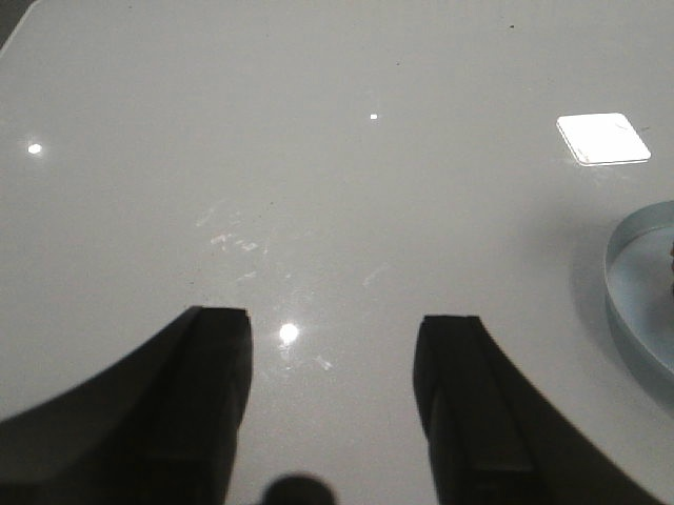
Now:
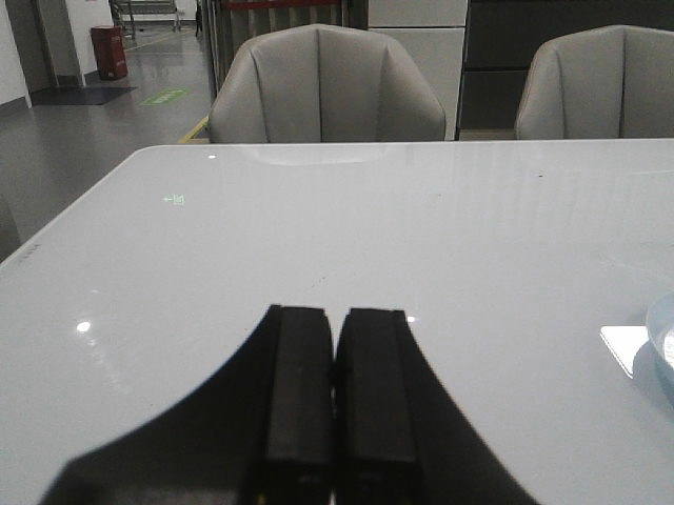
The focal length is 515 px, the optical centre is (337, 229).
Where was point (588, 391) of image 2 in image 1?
[540, 336]
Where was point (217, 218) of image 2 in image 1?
[145, 114]
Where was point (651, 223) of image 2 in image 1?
[626, 96]
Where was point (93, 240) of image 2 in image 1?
[4, 159]
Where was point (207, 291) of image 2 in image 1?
[147, 230]
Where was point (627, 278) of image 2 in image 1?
[592, 180]
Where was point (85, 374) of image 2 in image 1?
[29, 355]
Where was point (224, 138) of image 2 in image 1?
out of view
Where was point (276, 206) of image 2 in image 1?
[212, 92]
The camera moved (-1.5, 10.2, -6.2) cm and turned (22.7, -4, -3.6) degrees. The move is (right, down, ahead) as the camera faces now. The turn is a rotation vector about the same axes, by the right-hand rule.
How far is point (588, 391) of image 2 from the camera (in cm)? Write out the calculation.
Match in image 1: (540, 336)
Lens distortion: small
Without the rotation = (540, 336) rotated by (-22.7, 4, 3.6) degrees = (612, 609)
Disparity in y = 609 - 391 = 218 px
Pixels from centre = 609 - 229 = 380 px
Depth = (focal length × move down - pixels from centre × move ahead) / disparity = (515 × 10.2 - 380 × (-6.2)) / 218 = (5253 - (-2356)) / 218 = 7609 / 218 = 34.9 cm
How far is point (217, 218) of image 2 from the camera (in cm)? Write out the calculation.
Match in image 1: (145, 114)
Lens distortion: small
Without the rotation = (145, 114) rotated by (-22.7, 4, 3.6) degrees = (188, 311)
Disparity in y = 311 - 218 = 93 px
Pixels from centre = 311 - 229 = 82 px
Depth = (focal length × move down - pixels from centre × move ahead) / disparity = (515 × 10.2 - 82 × (-6.2)) / 93 = (5253 - (-508.4)) / 93 = 5761.4 / 93 = 62.0 cm
